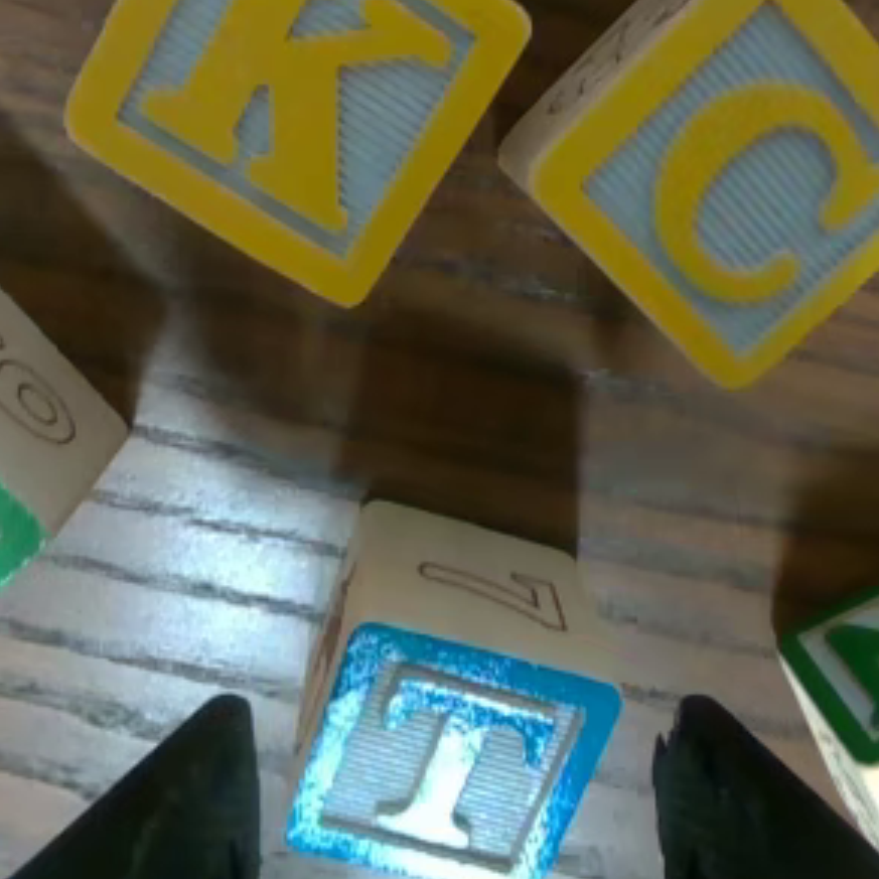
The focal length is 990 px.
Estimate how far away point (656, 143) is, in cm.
8.5
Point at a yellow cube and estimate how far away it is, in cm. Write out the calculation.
Position in the image: (735, 152)
Endpoints: (613, 279), (865, 31)
Size in the image = √((865 − 613)² + (279 − 31)²) = 354 px
Actual size ≈ 2.9 cm
Depth = focal length × actual size ÷ size in the image = 990 × 2.9 ÷ 354 = 8.1 cm
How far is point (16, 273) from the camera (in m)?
0.115
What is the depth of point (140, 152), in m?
0.082
